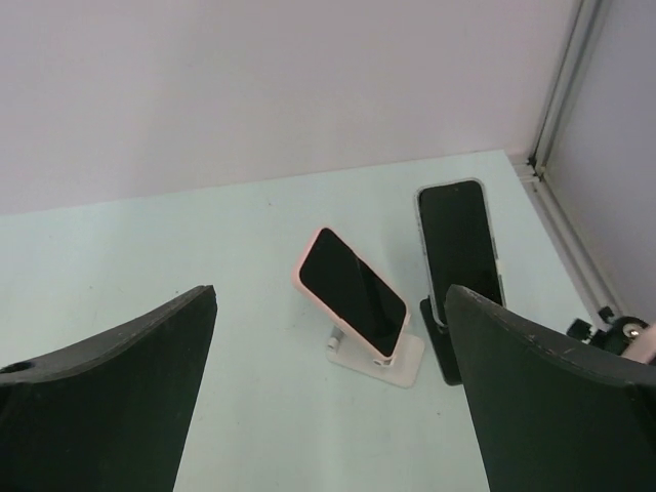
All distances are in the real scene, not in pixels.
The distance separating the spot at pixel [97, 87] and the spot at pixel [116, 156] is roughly 12.6cm.
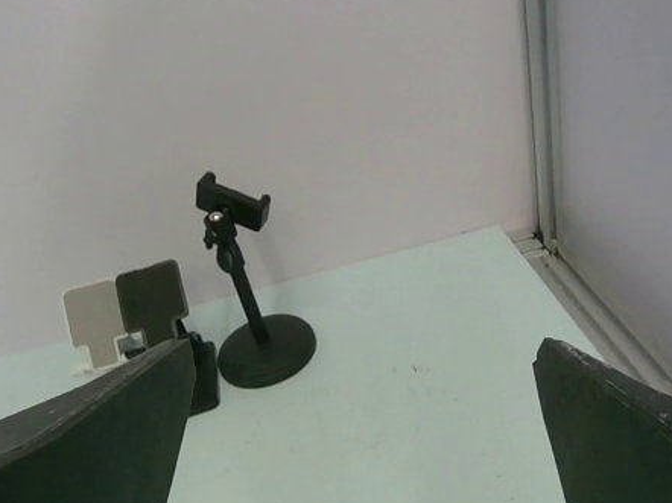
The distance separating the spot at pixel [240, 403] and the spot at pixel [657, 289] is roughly 42.7cm.
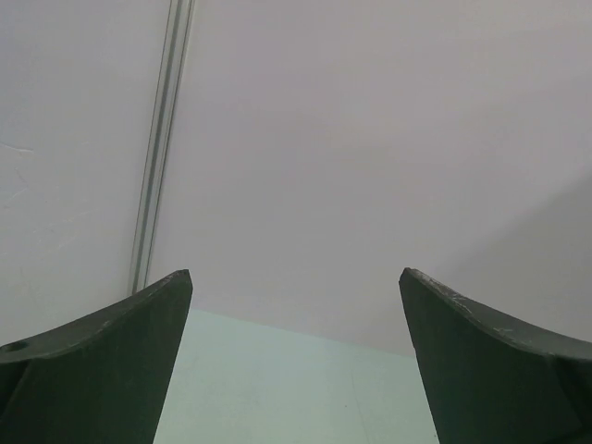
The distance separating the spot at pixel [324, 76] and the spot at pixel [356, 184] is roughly 21.4cm.
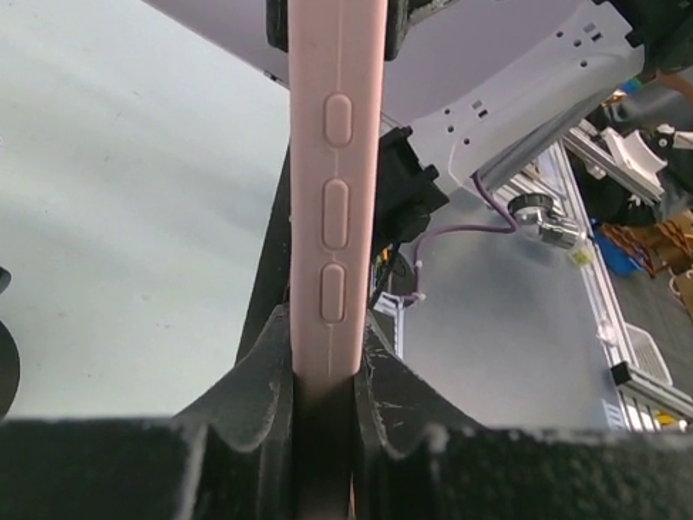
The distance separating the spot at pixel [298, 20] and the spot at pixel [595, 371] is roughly 81.9cm.
